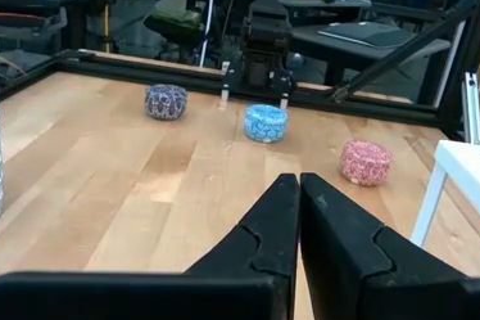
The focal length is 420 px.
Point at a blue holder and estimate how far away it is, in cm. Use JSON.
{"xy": [266, 118], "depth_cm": 59.3}
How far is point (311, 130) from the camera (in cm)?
68.1
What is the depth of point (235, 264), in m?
0.06
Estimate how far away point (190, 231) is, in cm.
39.0
